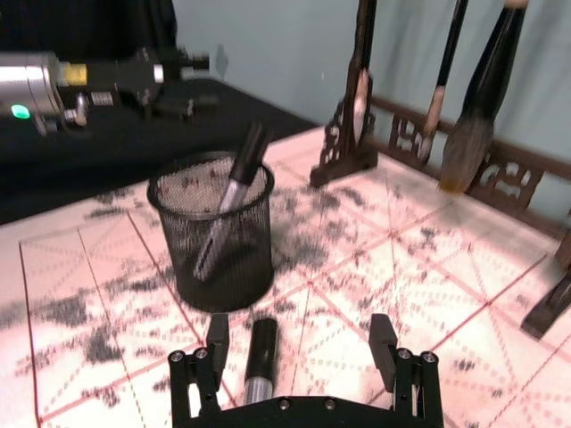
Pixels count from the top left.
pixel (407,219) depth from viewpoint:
36.1 centimeters
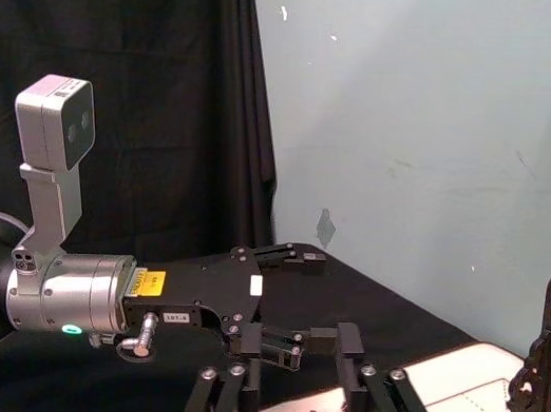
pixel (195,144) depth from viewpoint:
90.9 centimeters
